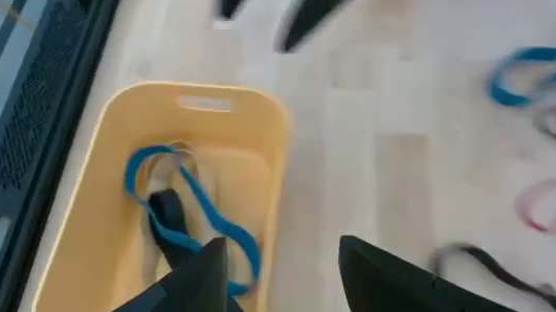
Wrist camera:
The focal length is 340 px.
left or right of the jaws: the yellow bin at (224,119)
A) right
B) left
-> B)
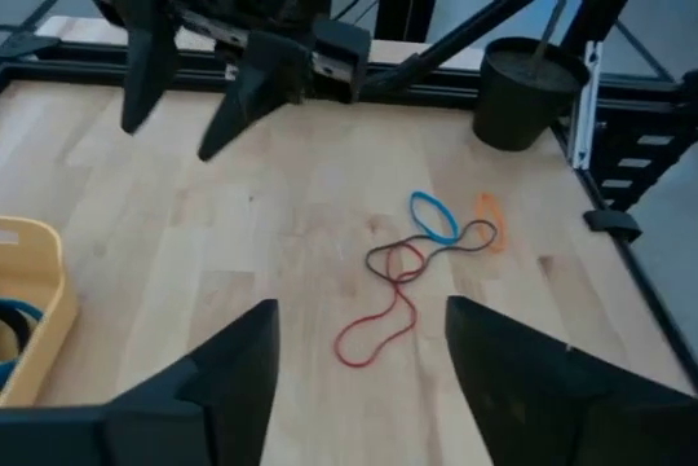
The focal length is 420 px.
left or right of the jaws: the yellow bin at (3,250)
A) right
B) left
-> B)
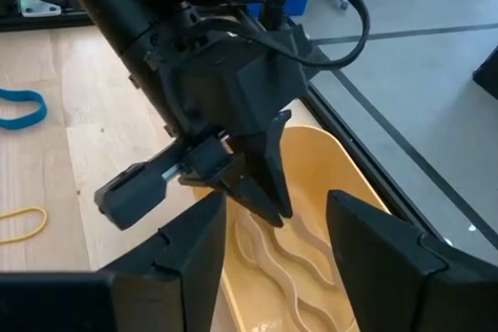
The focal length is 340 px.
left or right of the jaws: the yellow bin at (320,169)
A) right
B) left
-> A)
